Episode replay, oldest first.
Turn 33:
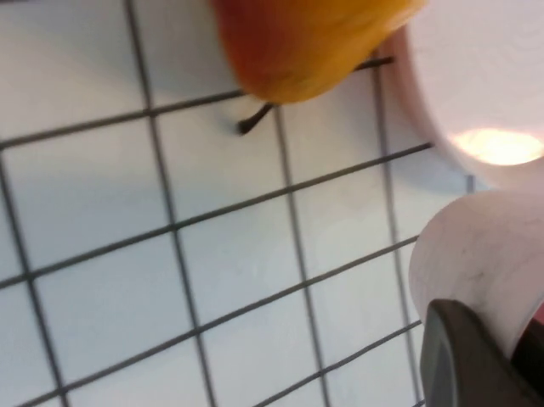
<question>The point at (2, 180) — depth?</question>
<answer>The depth of the point at (2, 180) is 0.175 m.</answer>
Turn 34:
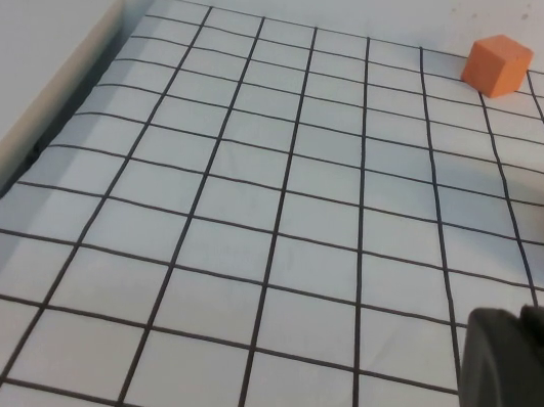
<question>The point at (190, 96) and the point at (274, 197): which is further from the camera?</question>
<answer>Comparing the point at (274, 197) and the point at (190, 96), the more distant object is the point at (190, 96).</answer>
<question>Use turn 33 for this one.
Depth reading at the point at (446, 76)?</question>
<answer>The camera sees the point at (446, 76) at a depth of 0.257 m.</answer>
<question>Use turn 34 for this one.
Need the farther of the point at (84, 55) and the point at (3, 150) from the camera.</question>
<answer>Of the point at (84, 55) and the point at (3, 150), the camera is farther from the point at (84, 55).</answer>
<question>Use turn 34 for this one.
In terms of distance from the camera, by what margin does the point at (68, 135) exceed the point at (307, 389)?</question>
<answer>The front-to-back separation from the point at (307, 389) back to the point at (68, 135) is 0.111 m.</answer>
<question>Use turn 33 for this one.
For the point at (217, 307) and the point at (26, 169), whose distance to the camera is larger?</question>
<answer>Of the point at (217, 307) and the point at (26, 169), the one sitting further away is the point at (217, 307).</answer>
